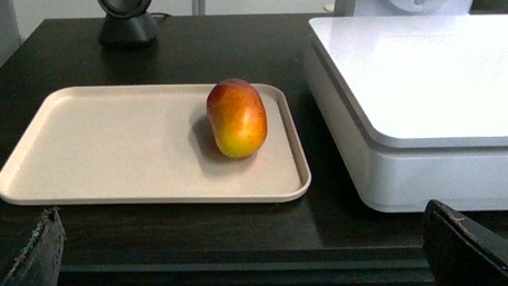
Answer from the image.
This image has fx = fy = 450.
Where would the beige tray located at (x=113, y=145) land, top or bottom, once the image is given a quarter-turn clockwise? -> top
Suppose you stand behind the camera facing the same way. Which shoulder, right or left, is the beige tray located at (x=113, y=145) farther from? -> right
